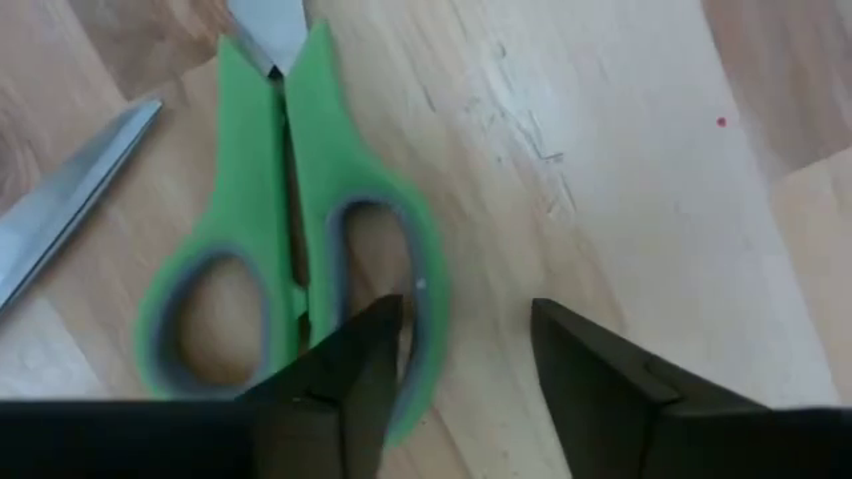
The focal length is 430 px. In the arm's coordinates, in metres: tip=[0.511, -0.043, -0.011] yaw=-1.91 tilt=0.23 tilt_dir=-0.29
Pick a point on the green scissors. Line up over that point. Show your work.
Green scissors: pixel (344, 180)
Where the gripper would land: (468, 316)
Error right in the image ≈ -0.029 m
Error up in the image ≈ 0.034 m
Image right, in the arm's axes = (cos(yaw), sin(yaw)) = (cos(-1.91), sin(-1.91)) = (-0.333, -0.943)
Image up, in the arm's axes = (-sin(yaw), cos(yaw)) = (0.943, -0.333)
Move = error right × image right + error up × image up = -0.029 × (-0.333, -0.943) + 0.034 × (0.943, -0.333) = (0.042, 0.016) m
Goal = tip + move = (0.511, -0.043) + (0.042, 0.016) = (0.553, -0.027) m
Length of the move = √(0.042² + 0.016²) = 0.045 m
Lined up before the move (within 0.02 m)? 0.045 ≥ 0.02, so no
